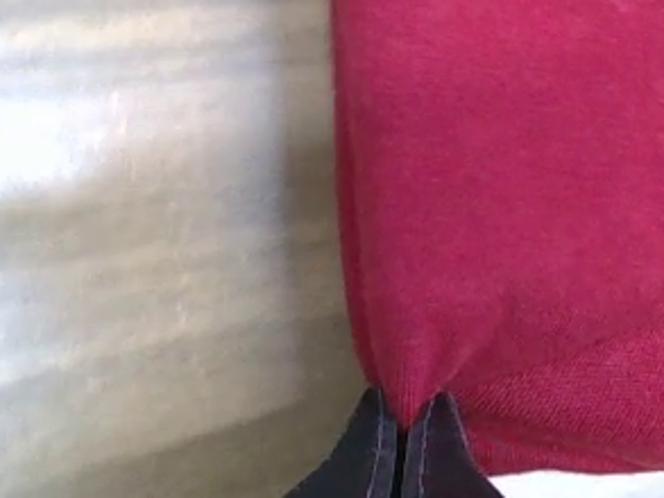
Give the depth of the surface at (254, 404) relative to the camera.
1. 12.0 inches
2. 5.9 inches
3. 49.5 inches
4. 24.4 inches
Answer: 2.
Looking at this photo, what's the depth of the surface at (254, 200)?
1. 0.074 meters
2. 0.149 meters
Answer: 2.
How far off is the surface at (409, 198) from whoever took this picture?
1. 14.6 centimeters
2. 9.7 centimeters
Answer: 1.
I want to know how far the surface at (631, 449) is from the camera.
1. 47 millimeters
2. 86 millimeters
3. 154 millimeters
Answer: 3.
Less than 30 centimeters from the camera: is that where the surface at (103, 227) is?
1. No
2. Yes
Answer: 2.
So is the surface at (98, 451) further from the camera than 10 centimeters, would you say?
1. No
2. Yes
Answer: 2.
